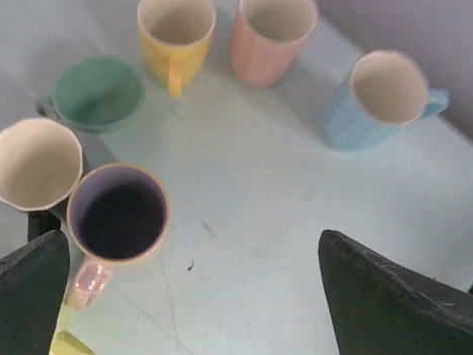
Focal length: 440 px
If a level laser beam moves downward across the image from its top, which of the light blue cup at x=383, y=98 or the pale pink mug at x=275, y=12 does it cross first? the pale pink mug
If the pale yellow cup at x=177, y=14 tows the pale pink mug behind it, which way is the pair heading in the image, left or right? left
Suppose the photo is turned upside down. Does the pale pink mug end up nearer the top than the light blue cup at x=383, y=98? no
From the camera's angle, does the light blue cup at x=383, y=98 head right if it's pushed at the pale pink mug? no
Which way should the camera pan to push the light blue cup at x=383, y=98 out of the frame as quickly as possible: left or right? left
